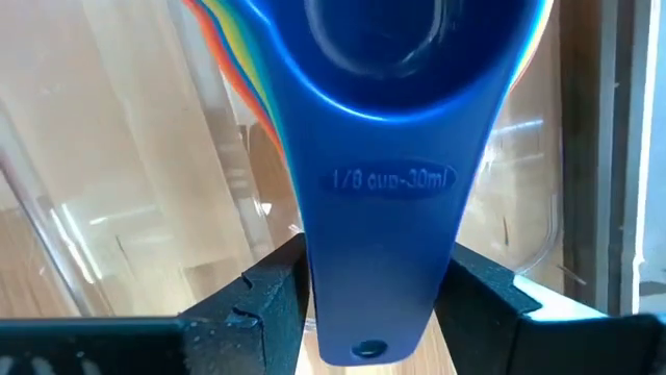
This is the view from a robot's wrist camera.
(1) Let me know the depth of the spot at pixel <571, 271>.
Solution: 0.171 metres
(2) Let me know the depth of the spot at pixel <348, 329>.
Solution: 0.089 metres
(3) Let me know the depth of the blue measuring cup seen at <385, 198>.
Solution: 0.064 metres
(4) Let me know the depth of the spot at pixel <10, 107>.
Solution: 0.129 metres
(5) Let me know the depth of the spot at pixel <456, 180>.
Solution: 0.062 metres
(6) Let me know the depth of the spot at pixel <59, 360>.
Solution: 0.035 metres
